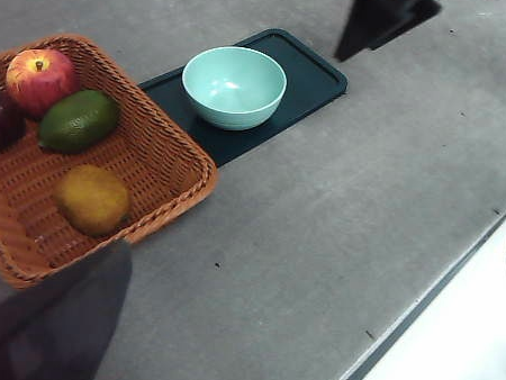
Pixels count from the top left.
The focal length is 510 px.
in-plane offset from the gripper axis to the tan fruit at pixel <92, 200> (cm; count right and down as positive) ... -21, 15
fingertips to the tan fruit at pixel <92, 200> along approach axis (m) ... 0.31
